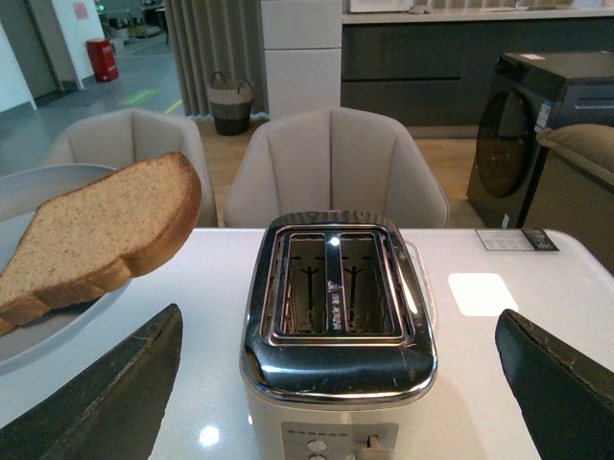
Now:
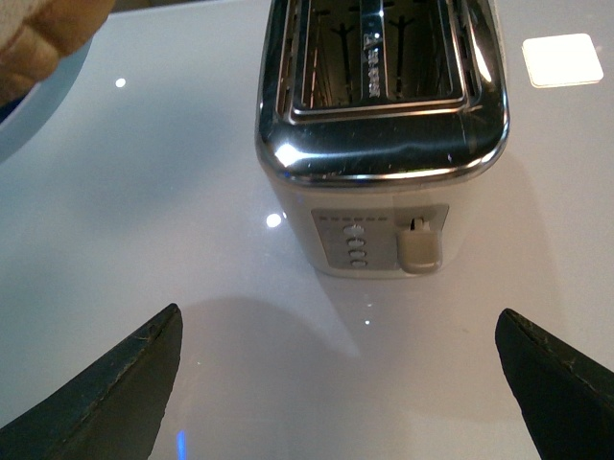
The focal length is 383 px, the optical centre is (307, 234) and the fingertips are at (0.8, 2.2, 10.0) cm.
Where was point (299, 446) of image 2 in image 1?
out of view
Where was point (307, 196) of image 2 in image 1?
[278, 409]
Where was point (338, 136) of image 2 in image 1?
[309, 359]
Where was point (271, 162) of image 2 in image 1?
[252, 375]
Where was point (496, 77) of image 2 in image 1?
[425, 322]
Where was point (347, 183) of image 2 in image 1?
[314, 399]
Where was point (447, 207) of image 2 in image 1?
[397, 426]
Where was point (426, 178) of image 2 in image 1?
[378, 399]
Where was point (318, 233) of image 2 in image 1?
[283, 446]
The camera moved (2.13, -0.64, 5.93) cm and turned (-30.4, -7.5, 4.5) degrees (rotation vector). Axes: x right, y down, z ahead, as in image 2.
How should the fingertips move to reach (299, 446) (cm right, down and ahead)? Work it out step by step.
Match in image 1: out of view, so can't triangulate
Estimated depth ≈ 31.9 cm
Right of the camera ≈ -0.6 cm
Down from the camera ≈ 17.8 cm
Offset = (right, down, depth) - fingertips = (-0.6, 17.8, 31.9) - (0.8, 2.2, 10.0) = (-1.4, 15.6, 21.9) cm
Between the fingers? no
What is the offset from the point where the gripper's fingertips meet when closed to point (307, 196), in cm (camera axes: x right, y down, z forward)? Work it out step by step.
Match in image 1: (278, 409)
Lens distortion: small
With the camera's turn undone = (278, 409) rotated by (30.4, 7.5, -4.5) degrees = (335, 194)
Shift in x = 335 - 307 = 28 px
Pixels from centre = 335 - 307 = 28 px
Depth = (focal length * move right - pixels from centre * move ahead) / shift = (383 * 2.13 - 28 * 5.93) / 28 = (815.79 - 166.04) / 28 = 649.75 / 28 = 23.2 cm
Right of the camera = (x - centre x) * depth / focal length = (307 - 307) * 23.2 / 383 = 0.0 cm
Down from the camera = (y - centre y) * depth / focal length = (196 - 234) * 23.2 / 383 = -2.3 cm
Offset = (right, down, depth) - fingertips = (0.0, -2.3, 23.2) - (0.8, 2.2, 10.0) = (-0.8, -4.5, 13.2) cm
Between the fingers? no
